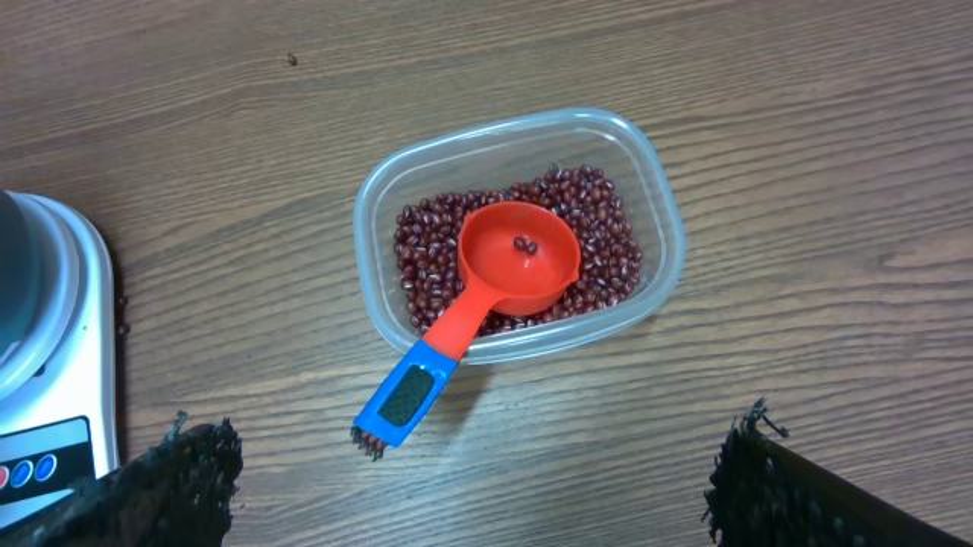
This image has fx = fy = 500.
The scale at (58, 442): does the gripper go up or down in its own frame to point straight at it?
down
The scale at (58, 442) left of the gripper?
yes
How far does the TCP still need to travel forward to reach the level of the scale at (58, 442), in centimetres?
14.6 centimetres
